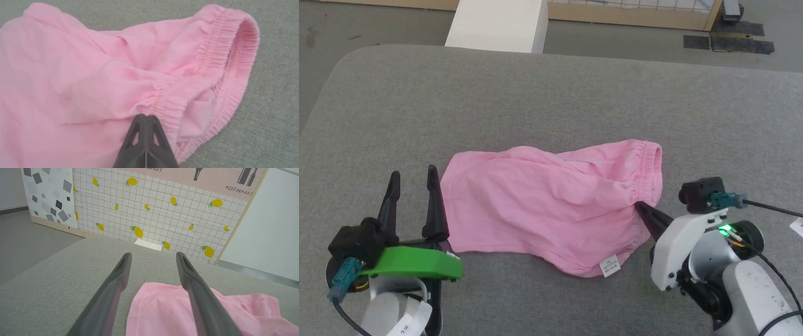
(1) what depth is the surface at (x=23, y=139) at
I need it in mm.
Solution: 137 millimeters
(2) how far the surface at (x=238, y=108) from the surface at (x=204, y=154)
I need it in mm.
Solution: 45 millimeters
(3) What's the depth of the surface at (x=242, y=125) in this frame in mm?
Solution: 143 millimeters
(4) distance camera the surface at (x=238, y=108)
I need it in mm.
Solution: 151 millimeters
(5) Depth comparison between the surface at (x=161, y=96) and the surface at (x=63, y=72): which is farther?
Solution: the surface at (x=63, y=72)
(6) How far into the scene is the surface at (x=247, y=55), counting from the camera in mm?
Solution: 153 millimeters
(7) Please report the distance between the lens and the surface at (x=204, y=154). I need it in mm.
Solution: 138 millimeters
